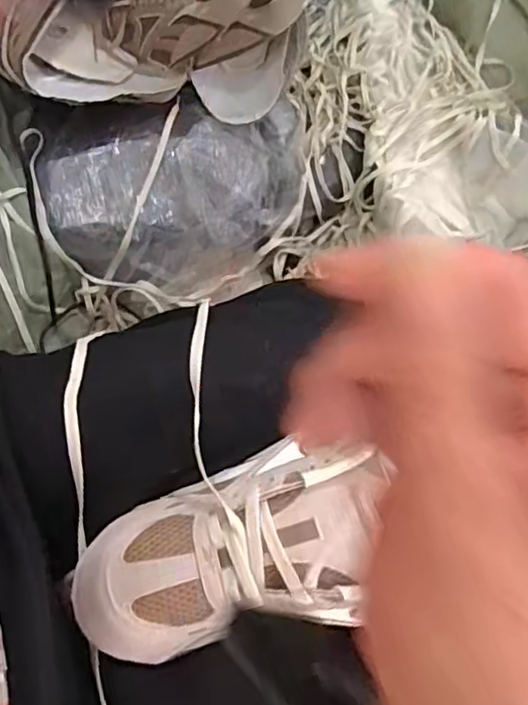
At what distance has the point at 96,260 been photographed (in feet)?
2.334

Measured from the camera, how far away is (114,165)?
68.3 cm

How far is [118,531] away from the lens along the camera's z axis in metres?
0.405

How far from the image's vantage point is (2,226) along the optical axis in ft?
2.156

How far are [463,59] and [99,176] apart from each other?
62.5 centimetres

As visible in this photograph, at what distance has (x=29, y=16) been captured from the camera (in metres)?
0.610

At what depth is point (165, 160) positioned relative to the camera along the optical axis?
693 millimetres

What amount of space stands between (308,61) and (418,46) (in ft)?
0.536

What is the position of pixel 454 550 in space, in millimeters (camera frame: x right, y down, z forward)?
(33, 34, 129)

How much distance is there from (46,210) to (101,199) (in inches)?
2.72

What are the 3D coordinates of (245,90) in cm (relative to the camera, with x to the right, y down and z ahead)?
(-2.7, -34.8, 74.3)

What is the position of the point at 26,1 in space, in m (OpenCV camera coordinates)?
(-0.274, -0.404, 0.599)

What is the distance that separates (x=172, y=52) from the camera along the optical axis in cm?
67.0

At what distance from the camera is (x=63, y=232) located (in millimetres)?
689

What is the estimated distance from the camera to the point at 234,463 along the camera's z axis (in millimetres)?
438

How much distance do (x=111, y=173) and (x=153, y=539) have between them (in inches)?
17.81
